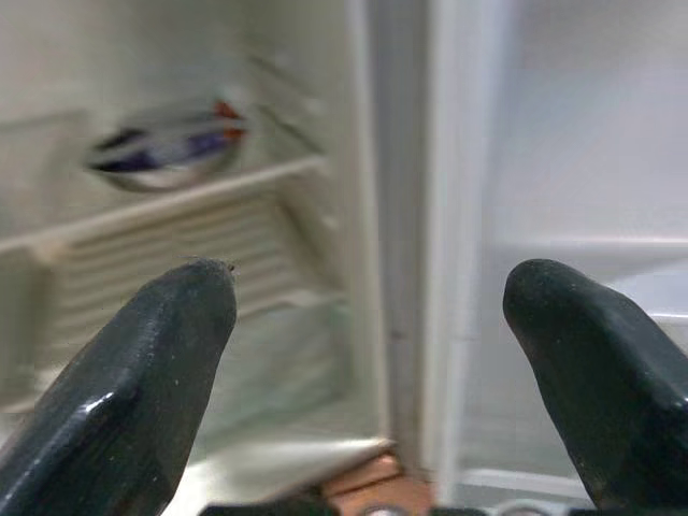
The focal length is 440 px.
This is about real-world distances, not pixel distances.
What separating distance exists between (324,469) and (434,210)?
46.1 cm

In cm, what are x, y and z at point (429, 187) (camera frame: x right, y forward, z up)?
(6.0, 31.1, 4.8)

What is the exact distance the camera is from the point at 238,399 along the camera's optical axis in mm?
595

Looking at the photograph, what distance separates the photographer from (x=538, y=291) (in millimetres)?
89

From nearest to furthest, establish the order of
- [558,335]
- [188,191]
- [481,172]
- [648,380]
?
[648,380] → [558,335] → [481,172] → [188,191]

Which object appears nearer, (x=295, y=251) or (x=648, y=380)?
(x=648, y=380)

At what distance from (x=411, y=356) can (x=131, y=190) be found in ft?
1.03

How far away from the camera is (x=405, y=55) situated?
27.3 cm

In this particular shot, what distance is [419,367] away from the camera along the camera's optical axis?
1.523ft

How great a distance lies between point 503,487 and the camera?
0.43 m

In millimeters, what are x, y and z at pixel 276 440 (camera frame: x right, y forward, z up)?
(-98, 634, -266)

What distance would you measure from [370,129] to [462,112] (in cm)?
7.6

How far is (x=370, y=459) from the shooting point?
0.65 metres

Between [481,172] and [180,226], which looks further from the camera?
[180,226]

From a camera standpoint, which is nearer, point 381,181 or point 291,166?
point 381,181

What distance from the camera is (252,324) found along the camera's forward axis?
1.716 feet

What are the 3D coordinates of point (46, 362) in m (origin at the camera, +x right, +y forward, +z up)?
(-0.319, 0.473, -0.115)

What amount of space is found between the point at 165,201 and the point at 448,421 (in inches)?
12.74

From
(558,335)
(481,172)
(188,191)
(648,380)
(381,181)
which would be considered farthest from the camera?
(188,191)

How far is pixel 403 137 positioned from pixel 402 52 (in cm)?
5.5

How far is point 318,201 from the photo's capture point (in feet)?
1.70

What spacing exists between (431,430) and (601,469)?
0.40 meters

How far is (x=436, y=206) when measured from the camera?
0.945 ft
